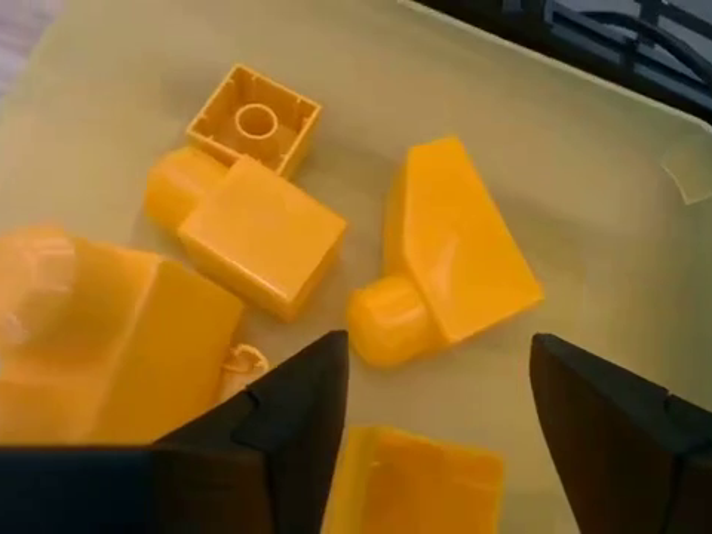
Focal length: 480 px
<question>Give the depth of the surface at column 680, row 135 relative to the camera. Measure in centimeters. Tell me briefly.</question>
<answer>Maybe 14.3 centimetres.</answer>
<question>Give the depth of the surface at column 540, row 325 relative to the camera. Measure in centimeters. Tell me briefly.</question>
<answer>Maybe 18.2 centimetres.</answer>
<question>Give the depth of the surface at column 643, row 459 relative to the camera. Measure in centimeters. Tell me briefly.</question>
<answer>Maybe 6.3 centimetres.</answer>
